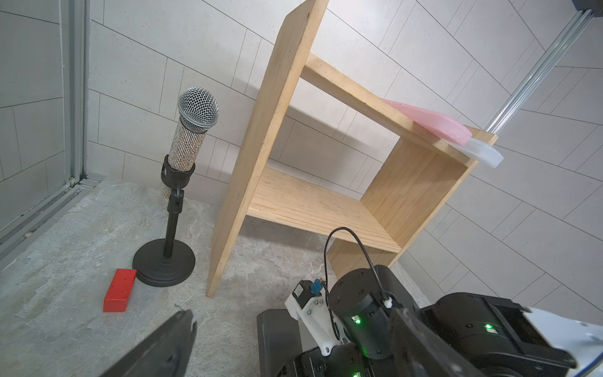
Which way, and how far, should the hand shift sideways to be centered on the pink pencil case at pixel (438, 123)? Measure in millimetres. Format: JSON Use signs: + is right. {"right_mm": 204}
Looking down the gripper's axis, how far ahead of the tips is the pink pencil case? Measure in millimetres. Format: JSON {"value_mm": 245}
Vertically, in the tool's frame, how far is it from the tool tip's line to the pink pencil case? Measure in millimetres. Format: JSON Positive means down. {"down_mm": -42}
